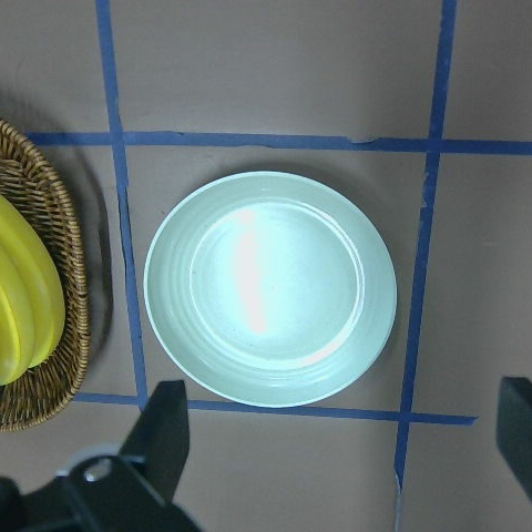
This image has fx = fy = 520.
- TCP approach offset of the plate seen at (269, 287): 25.7 cm.
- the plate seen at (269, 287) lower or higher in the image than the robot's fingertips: Higher.
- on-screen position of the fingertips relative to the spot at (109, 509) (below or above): Above.
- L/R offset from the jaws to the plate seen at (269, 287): Left: 4.5 cm.
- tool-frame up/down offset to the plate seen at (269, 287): Down: 3.3 cm.
